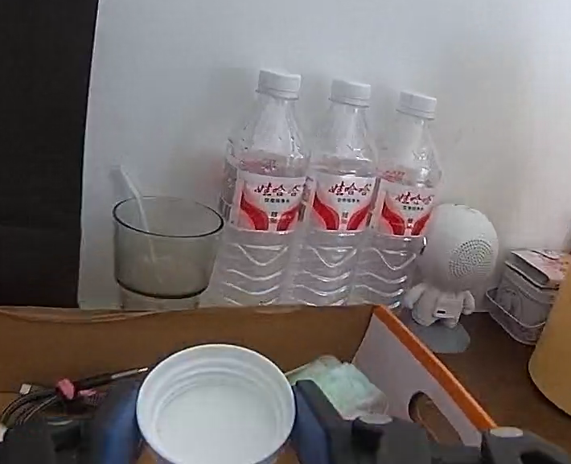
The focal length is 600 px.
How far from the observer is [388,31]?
497mm

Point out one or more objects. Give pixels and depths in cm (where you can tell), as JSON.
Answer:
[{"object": "dark coiled cable", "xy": [52, 398]}, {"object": "pale green packet", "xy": [338, 379]}, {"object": "open orange-edged cardboard box", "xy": [429, 351]}, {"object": "white round plastic screw lid", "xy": [215, 416], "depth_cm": 14.0}]

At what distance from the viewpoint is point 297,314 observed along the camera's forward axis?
1.429 ft

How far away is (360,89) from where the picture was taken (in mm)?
470

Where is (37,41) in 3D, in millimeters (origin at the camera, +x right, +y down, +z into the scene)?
(-138, -110, 308)

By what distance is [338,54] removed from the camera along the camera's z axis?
49.2cm

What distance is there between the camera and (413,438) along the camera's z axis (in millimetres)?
97

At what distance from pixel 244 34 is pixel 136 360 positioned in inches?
10.38

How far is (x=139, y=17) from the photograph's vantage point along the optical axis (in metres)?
0.428

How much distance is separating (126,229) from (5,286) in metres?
0.103

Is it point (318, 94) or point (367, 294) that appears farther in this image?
point (367, 294)

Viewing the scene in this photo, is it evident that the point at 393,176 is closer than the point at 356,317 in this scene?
No

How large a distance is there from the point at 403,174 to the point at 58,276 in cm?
28.9

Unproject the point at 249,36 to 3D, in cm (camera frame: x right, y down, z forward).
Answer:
(-2.6, -15.6, 46.2)

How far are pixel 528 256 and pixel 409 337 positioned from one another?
0.892ft

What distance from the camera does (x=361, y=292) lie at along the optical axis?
1.747ft

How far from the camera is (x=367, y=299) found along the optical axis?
0.534m

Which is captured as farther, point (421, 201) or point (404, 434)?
point (421, 201)
